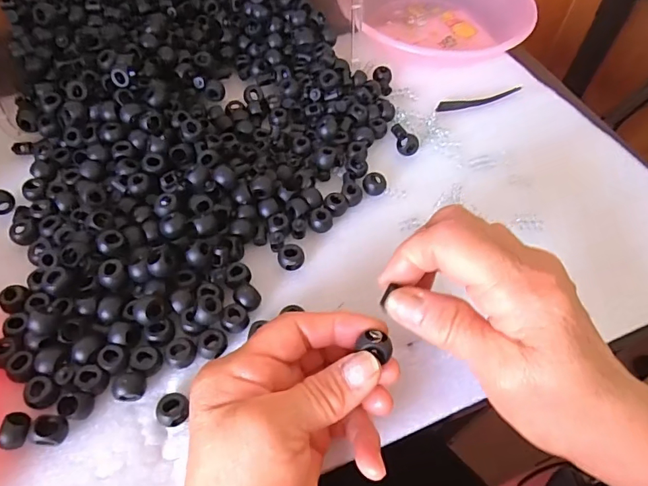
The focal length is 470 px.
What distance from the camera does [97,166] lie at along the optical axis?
0.34m

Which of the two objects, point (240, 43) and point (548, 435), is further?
point (240, 43)

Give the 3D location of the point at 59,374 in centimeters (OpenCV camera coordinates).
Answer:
(-14.5, 7.2, 25.9)

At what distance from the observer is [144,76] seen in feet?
1.23

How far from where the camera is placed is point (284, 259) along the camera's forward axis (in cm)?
31.3

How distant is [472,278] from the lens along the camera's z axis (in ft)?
0.66

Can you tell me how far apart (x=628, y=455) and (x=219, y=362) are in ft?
0.59

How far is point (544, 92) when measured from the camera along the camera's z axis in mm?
434

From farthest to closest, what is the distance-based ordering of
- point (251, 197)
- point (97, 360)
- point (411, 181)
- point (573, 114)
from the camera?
1. point (573, 114)
2. point (411, 181)
3. point (251, 197)
4. point (97, 360)

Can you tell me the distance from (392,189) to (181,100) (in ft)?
0.62

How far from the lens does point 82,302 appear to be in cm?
28.3

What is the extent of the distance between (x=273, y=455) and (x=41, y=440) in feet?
0.43

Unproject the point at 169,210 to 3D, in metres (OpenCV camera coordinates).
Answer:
(-0.104, -0.022, 0.320)

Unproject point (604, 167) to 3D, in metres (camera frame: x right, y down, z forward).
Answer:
(0.219, -0.059, 0.368)

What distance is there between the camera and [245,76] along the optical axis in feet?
1.40

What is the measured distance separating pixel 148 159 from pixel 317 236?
13.3 cm

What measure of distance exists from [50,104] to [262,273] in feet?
0.70

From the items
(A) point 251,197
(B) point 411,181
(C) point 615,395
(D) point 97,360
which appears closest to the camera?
(C) point 615,395

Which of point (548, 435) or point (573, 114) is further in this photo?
point (573, 114)

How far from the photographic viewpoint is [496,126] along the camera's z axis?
41.2 cm

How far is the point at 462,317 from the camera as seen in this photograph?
212mm

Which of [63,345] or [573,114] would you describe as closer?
[63,345]

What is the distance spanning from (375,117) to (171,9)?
214mm
